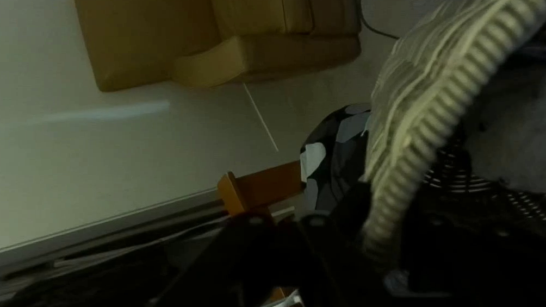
### Quick one: depth of the point at column 17, row 277? A rough figure will do.
Approx. 153 centimeters

### Quick one: depth of the point at column 220, row 161? A rough figure will do.
Approx. 191 centimeters

### Quick one: depth of the point at column 202, row 38? A rough figure will do.
Approx. 189 centimeters

### Quick one: depth of the point at column 104, row 267? A rough figure will do.
Approx. 170 centimeters

### Quick one: depth of the point at column 53, row 240? A rough figure will do.
Approx. 151 centimeters

